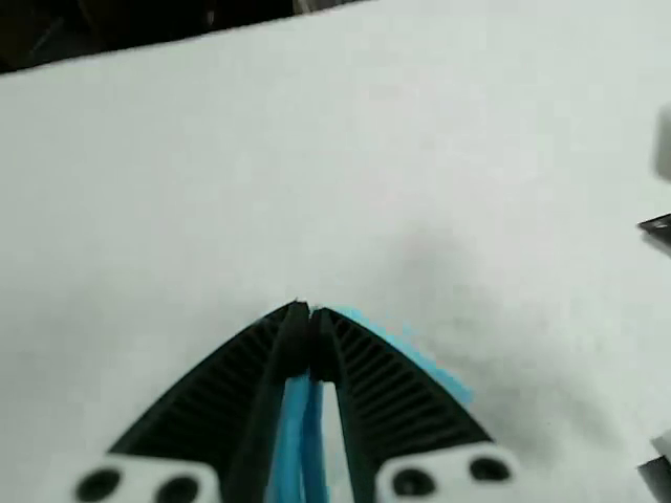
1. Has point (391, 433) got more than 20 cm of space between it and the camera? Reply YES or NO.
NO
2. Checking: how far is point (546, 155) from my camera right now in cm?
35.0 cm
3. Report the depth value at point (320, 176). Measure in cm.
34.1 cm
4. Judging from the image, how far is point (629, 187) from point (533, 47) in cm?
13.3 cm
